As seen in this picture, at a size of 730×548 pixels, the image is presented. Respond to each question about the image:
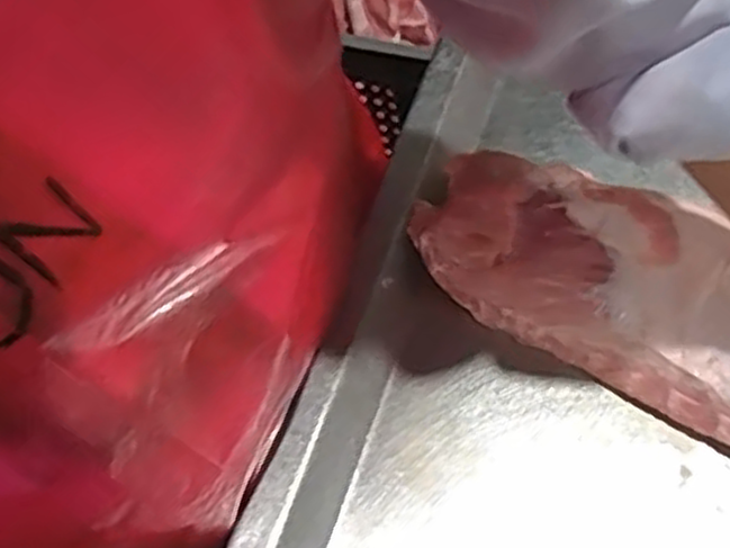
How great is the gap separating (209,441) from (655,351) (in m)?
0.261

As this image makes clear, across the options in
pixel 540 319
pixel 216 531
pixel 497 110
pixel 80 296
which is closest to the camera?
pixel 80 296

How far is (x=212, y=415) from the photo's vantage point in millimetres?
377

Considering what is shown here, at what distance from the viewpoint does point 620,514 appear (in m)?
0.478

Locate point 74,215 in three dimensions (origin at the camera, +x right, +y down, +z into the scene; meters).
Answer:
(-0.083, -0.016, 0.261)

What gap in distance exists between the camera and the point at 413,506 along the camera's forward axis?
0.488m

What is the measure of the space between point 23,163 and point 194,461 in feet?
0.582

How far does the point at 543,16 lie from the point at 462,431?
283 millimetres

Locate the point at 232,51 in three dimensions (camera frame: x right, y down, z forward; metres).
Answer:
(-0.040, -0.070, 0.281)

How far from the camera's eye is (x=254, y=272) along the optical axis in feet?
1.192

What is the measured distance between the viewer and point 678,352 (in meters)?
0.467

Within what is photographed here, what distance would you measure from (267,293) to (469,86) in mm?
321

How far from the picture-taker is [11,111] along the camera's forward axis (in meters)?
0.235

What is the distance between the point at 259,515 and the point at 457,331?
171 mm

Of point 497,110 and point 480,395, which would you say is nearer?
point 480,395

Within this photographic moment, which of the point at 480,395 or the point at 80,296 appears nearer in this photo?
the point at 80,296

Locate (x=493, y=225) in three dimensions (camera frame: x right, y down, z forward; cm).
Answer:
(8.0, -2.8, 50.2)

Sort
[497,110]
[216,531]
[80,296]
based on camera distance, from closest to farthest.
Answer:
[80,296] < [216,531] < [497,110]

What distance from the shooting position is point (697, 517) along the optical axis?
18.35 inches

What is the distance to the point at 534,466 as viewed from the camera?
1.630 ft

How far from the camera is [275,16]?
0.294m

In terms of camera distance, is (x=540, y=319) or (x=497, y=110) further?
(x=497, y=110)

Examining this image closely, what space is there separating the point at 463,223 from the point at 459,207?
0.011 metres
